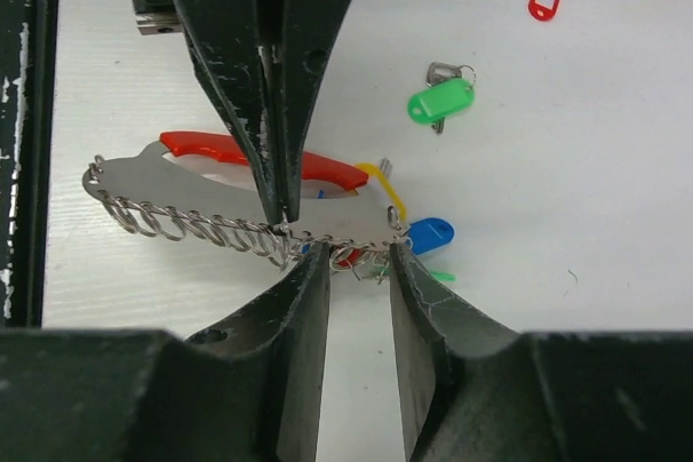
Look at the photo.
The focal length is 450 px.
If the photo were flipped upside down, which of the green tag at (451, 96) or the blue tag at (430, 233) would end up nearer the top edge? Answer: the blue tag
If the photo were rotated a quarter turn clockwise, would the green tag at (451, 96) end up nearer the bottom or top? Answer: bottom
If the gripper and the green tag at (451, 96) were listed in the camera's left-to-right order, would the green tag at (451, 96) come first? Answer: no
Which is nearer to bumping into the top border of the picture: the green tag at (451, 96) or the blue tag at (430, 233)? Answer: the green tag
